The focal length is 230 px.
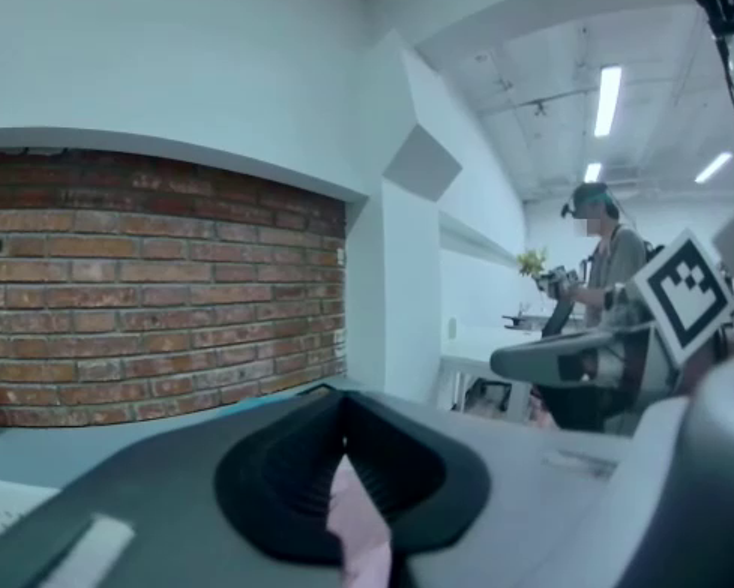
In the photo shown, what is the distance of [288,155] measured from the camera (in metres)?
0.530

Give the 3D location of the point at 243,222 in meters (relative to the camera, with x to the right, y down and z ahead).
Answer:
(-0.354, -0.207, 0.578)

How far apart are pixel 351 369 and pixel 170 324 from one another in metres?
0.643

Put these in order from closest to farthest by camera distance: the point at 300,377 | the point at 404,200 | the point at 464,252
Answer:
1. the point at 300,377
2. the point at 404,200
3. the point at 464,252

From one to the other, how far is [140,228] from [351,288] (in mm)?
700

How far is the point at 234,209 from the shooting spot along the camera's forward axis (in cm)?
55.4

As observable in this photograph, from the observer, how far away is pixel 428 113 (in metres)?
0.675

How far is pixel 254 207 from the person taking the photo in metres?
0.599

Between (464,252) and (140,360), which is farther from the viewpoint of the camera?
(464,252)

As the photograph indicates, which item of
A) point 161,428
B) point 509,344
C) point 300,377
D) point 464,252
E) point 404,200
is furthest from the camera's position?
point 464,252

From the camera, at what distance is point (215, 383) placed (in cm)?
52.8

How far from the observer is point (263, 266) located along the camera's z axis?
0.631 meters

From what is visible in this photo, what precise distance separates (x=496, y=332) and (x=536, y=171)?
134.12 inches

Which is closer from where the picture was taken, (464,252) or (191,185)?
(191,185)

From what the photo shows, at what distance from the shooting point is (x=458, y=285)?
1.652m

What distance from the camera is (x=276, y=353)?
0.672m

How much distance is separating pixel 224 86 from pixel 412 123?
0.564 metres

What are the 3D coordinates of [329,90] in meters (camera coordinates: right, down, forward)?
(-0.113, -0.717, 0.620)

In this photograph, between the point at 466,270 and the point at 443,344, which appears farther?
the point at 466,270

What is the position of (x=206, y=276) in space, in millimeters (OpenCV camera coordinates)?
(-423, -43, 510)

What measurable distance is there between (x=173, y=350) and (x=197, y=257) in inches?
9.95

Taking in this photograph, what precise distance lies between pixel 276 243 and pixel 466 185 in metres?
1.443

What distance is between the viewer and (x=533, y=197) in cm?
383.8
